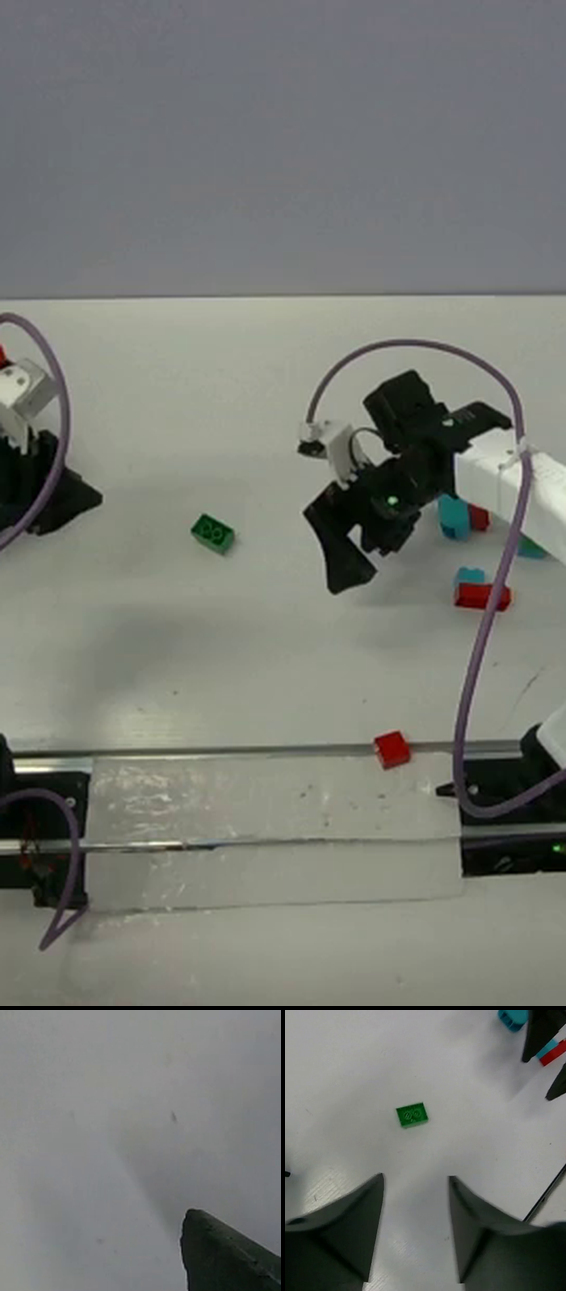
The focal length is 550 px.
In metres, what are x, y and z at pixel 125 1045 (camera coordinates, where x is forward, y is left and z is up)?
(0.213, 0.006, 0.040)

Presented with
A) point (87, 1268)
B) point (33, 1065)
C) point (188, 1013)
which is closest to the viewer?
point (188, 1013)

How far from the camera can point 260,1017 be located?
0.199 meters

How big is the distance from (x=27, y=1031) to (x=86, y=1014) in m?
0.026

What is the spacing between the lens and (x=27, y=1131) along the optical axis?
0.236 metres

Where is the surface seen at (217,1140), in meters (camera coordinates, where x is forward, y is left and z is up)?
(0.219, -0.028, 0.004)

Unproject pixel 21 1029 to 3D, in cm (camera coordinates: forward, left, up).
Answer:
(22.0, 4.8, 4.9)

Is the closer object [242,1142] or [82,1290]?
[242,1142]

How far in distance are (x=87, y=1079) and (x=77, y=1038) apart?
0.017m

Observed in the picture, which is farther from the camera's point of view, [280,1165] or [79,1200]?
[79,1200]

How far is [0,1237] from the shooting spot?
0.858 ft

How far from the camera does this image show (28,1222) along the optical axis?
0.835 feet

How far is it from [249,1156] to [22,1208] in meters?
0.104

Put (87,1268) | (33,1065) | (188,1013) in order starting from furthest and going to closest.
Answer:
(87,1268)
(33,1065)
(188,1013)

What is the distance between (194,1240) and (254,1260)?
33mm

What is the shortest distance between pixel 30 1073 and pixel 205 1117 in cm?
7.3

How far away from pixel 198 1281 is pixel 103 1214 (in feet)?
0.368

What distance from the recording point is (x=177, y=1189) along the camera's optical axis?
0.759 ft

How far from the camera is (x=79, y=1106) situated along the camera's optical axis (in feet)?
0.744

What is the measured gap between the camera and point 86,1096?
22.4 cm

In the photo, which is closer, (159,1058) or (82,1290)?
(159,1058)

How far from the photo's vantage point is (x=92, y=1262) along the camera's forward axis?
255 millimetres

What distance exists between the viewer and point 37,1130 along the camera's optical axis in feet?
0.771
